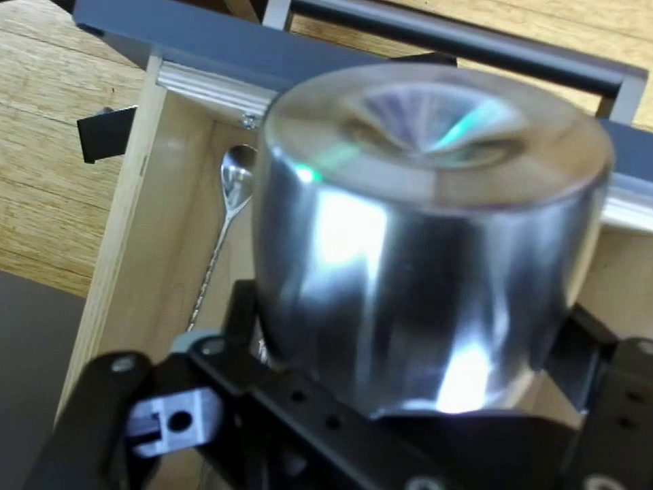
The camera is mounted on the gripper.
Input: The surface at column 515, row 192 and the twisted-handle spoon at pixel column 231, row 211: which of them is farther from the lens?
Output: It's the twisted-handle spoon at pixel column 231, row 211.
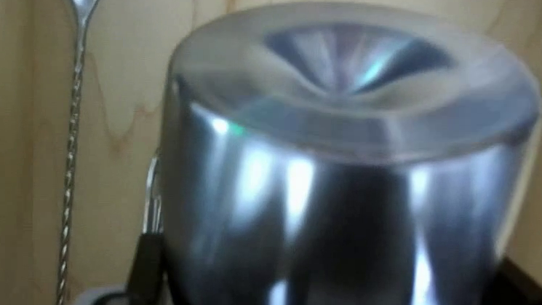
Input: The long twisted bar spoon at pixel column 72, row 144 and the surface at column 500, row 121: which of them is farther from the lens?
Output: It's the long twisted bar spoon at pixel column 72, row 144.
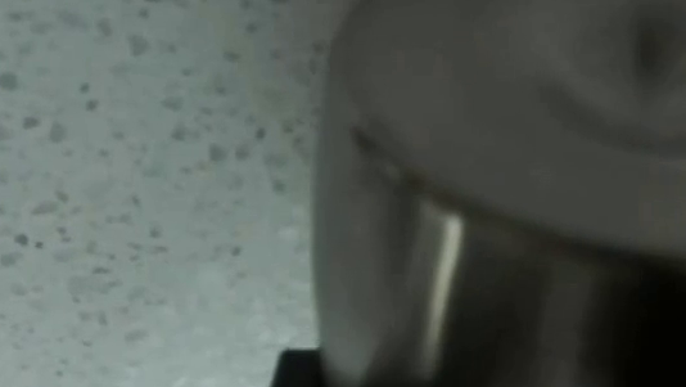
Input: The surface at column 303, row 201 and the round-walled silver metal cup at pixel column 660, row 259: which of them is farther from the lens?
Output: It's the surface at column 303, row 201.
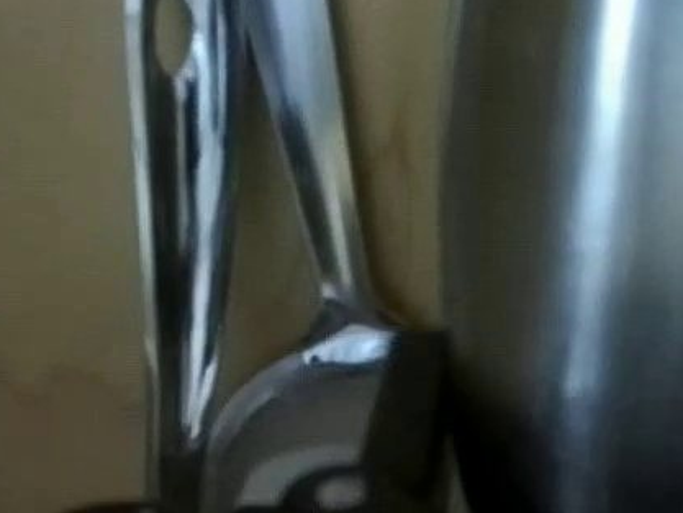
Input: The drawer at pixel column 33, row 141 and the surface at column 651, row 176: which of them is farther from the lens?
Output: It's the drawer at pixel column 33, row 141.
